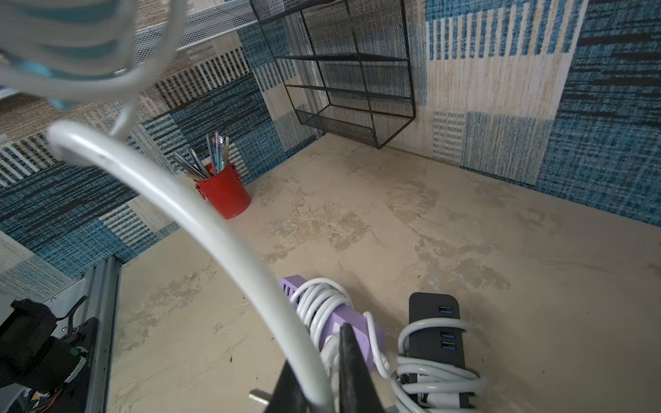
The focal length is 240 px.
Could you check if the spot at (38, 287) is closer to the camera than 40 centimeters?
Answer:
No
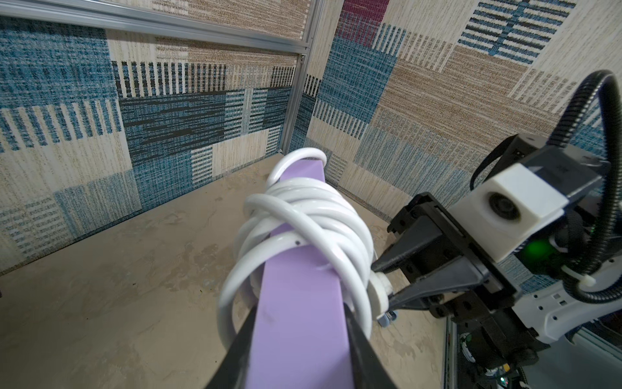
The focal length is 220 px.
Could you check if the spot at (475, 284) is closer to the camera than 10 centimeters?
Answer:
No
